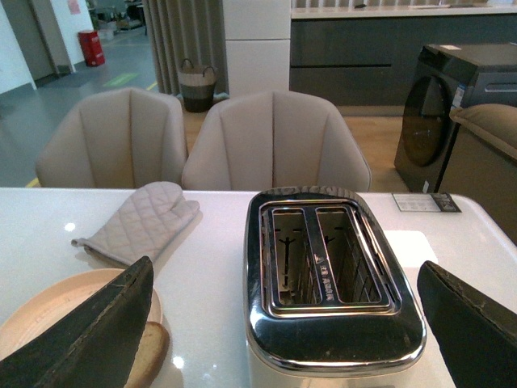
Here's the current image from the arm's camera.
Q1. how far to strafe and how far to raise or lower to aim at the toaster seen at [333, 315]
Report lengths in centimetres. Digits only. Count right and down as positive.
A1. (+5.4, +15.0)

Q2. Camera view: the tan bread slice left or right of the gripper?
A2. left

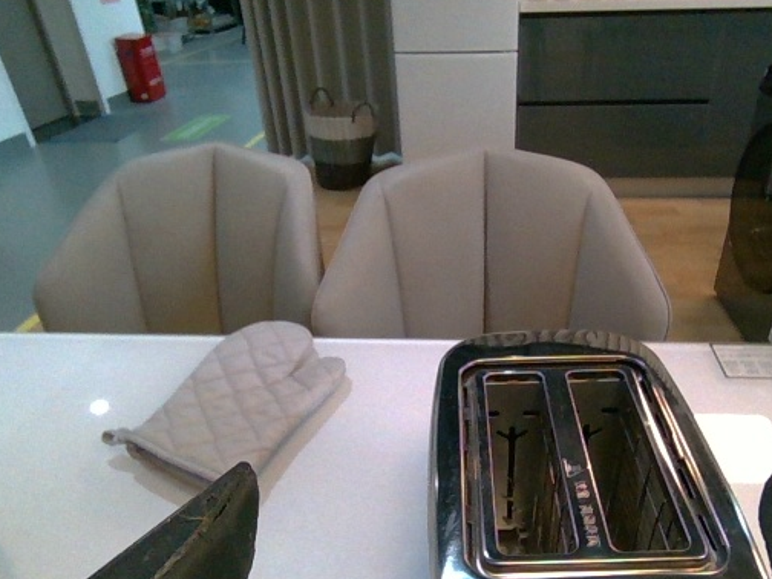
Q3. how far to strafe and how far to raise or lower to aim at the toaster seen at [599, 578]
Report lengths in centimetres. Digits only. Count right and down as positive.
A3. (+5.4, +15.0)

